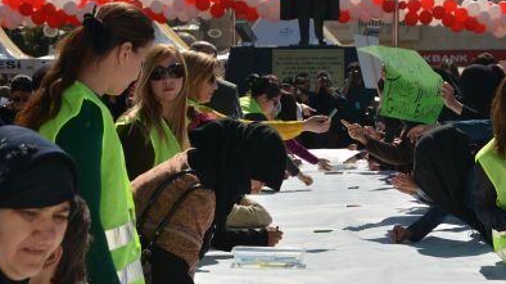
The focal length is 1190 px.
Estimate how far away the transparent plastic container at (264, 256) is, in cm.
568.4
